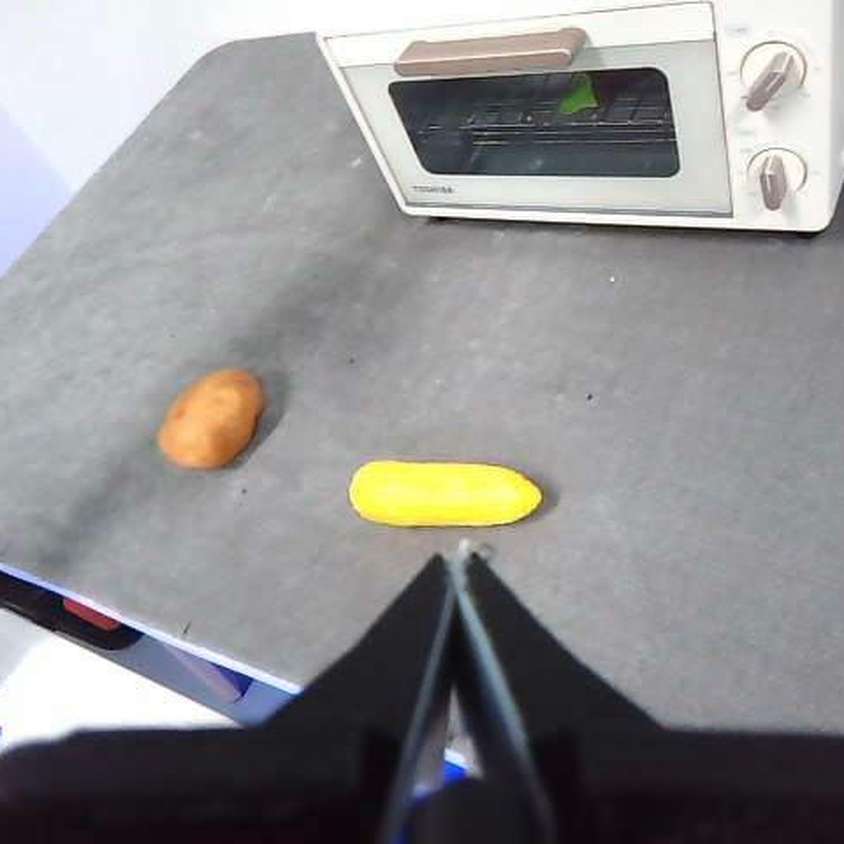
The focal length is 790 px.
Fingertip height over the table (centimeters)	33.4
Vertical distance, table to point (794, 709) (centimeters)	0.0
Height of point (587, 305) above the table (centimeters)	0.0
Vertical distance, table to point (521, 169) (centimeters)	6.9
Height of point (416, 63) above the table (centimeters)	18.1
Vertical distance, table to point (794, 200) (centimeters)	5.5
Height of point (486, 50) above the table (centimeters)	18.6
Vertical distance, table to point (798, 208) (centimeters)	4.7
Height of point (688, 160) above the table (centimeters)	8.4
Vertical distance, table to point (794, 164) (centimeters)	8.4
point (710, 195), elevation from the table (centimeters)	5.4
